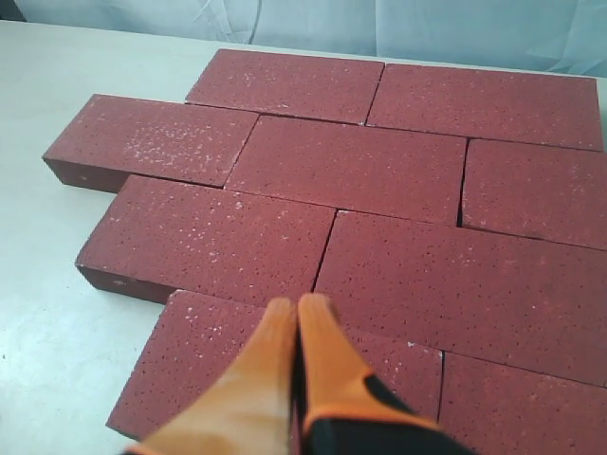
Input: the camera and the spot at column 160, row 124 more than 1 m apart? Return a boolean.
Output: false
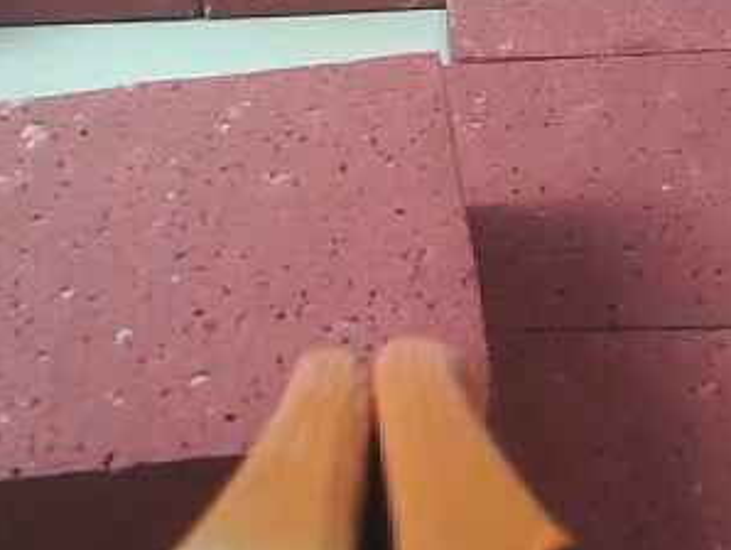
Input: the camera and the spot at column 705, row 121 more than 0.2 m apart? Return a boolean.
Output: true
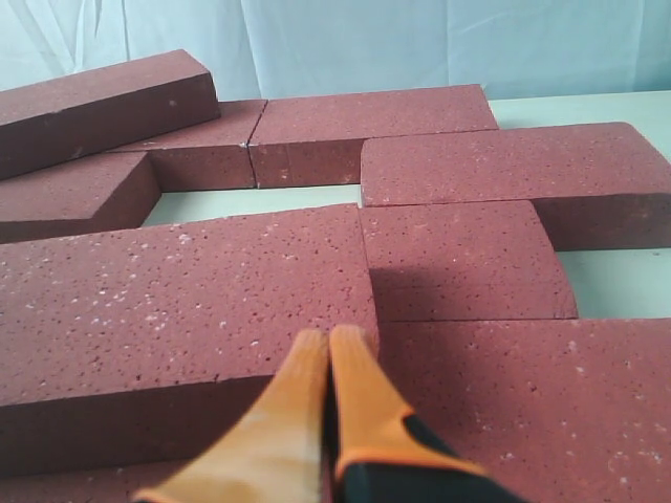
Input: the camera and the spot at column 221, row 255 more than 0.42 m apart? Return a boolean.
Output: false
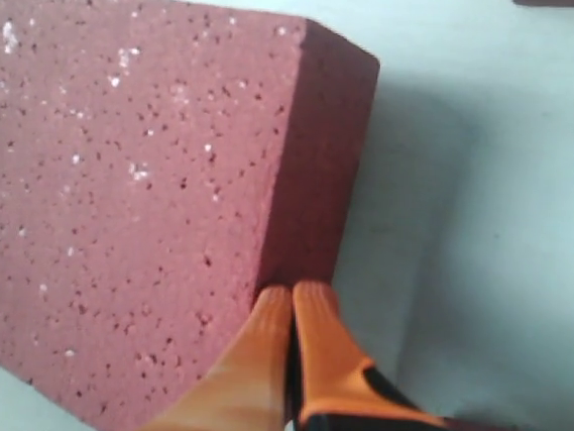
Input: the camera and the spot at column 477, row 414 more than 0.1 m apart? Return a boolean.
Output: true
